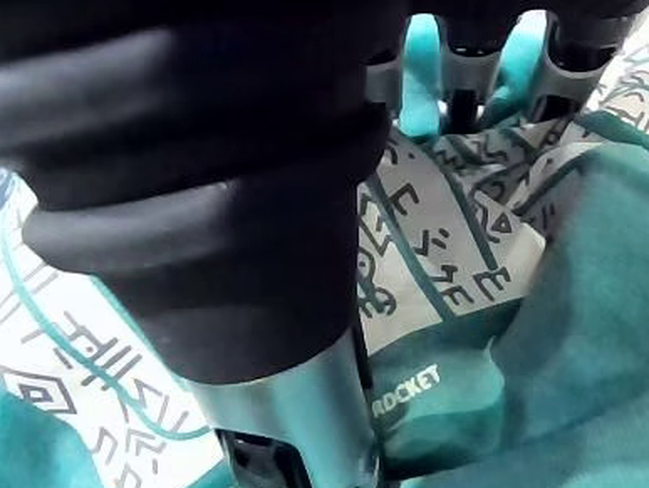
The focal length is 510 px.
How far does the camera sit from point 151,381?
0.342ft

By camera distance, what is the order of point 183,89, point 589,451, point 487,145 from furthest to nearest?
point 487,145
point 589,451
point 183,89

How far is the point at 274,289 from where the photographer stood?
2.49 inches

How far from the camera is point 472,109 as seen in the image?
13.5 centimetres

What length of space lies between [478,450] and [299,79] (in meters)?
0.077

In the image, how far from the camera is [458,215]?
4.16 inches

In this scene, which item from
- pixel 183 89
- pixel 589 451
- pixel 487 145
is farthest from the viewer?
pixel 487 145

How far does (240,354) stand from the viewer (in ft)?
0.214

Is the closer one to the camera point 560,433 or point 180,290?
point 180,290

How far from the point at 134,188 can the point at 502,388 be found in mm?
74

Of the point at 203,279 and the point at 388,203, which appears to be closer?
the point at 203,279

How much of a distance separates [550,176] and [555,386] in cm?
4.8

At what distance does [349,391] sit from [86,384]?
0.064m

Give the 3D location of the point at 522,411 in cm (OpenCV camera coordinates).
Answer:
(3.8, 3.2, 9.4)

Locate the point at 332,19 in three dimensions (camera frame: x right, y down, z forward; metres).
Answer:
(0.001, -0.022, 0.052)

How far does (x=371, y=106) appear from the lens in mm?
62

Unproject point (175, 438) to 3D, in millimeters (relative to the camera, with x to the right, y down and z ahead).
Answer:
(-29, 38, 102)

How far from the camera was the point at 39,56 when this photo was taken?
5.1cm

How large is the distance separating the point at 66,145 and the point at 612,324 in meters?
0.092

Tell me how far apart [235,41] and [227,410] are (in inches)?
1.76

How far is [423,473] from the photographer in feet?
0.318

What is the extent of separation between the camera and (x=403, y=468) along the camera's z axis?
0.098 m

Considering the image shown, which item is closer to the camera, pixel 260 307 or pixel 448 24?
pixel 260 307
